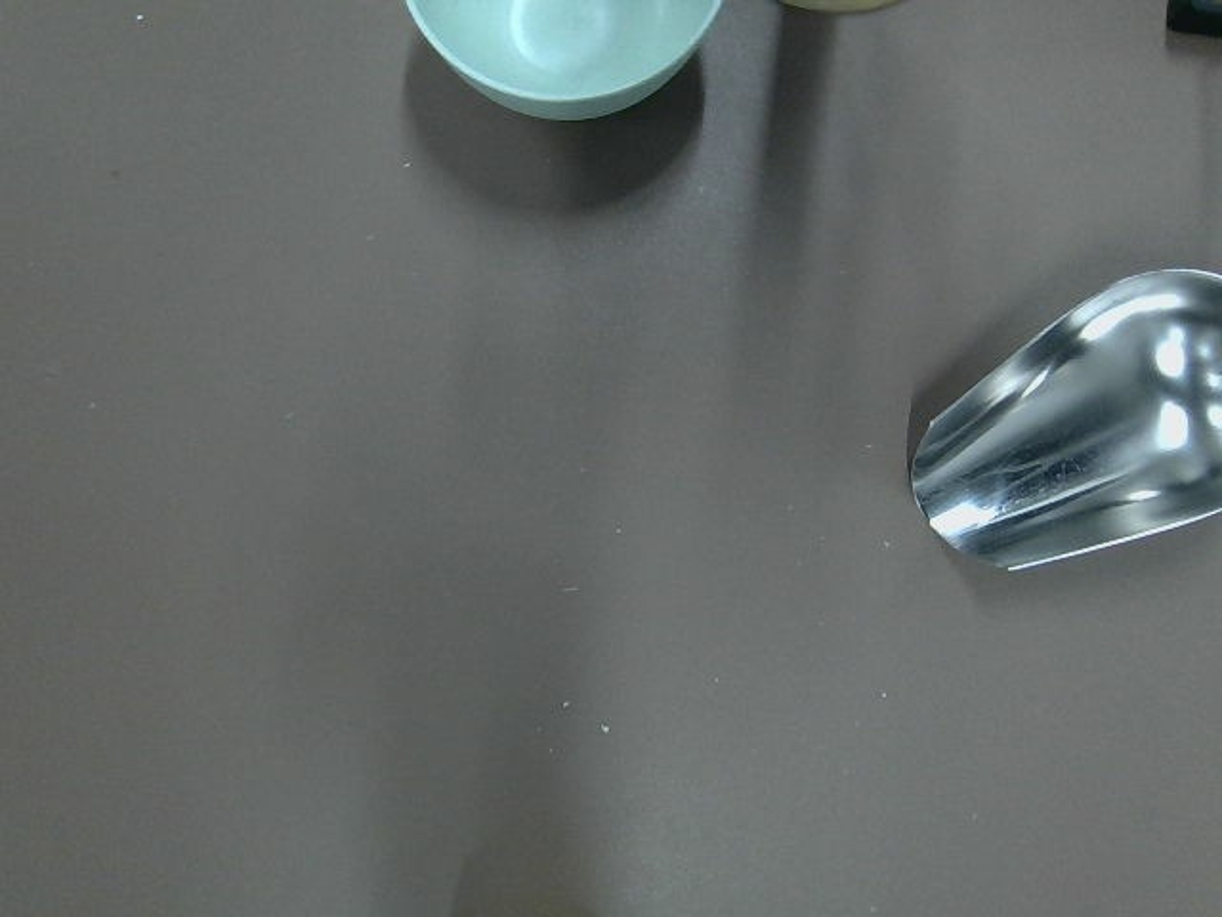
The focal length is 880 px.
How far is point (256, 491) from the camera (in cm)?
38.5
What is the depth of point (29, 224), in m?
0.398
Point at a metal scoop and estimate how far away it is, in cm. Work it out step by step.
Location: (1083, 447)
Edges: (1051, 325), (1111, 543)
Apparent size = √((1111 - 1051)² + (543 - 325)²) = 226 px
Physical size ≈ 9.2 cm
Depth = focal length × physical size / apparent size = 880 × 9.2 / 226 = 35.8 cm
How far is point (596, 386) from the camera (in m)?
0.388
